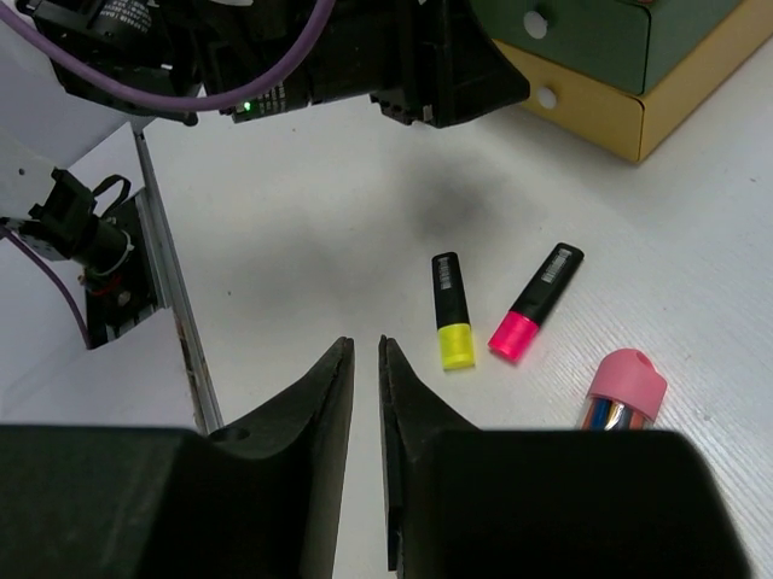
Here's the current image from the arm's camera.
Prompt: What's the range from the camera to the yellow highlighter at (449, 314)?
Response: Around 38.9 centimetres.

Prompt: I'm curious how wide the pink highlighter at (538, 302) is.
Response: That'd be about 2.6 centimetres.

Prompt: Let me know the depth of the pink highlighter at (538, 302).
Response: It's 36.4 centimetres away.

